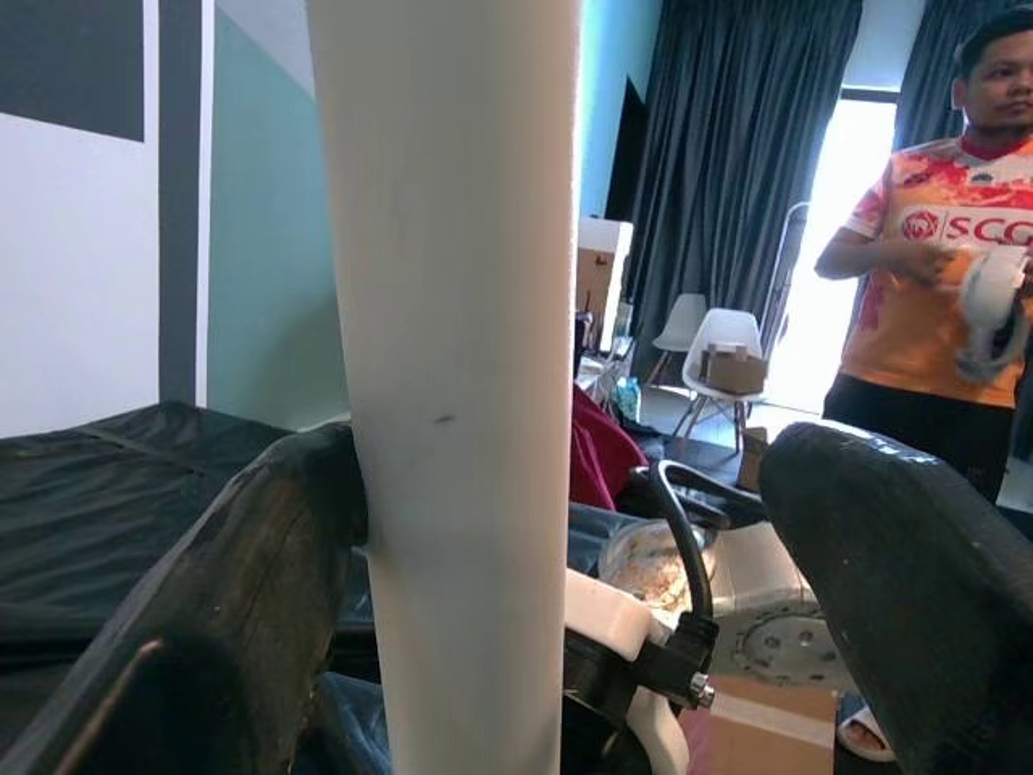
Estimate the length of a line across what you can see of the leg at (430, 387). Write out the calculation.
Physical size ≈ 2.9 cm
Opposite edges: (347, 387), (568, 387)
Size in the image = 568 - 347 = 221 px
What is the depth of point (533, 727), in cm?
10.5
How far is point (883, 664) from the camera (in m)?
0.072
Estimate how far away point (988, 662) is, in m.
0.059
